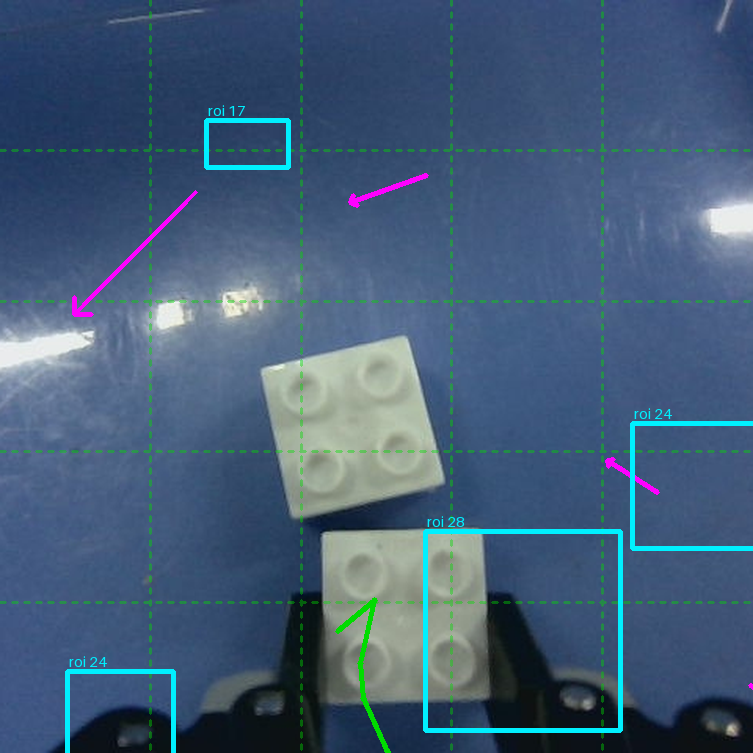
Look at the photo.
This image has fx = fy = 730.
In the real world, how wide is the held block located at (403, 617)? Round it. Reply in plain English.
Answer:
Roughly 3cm.
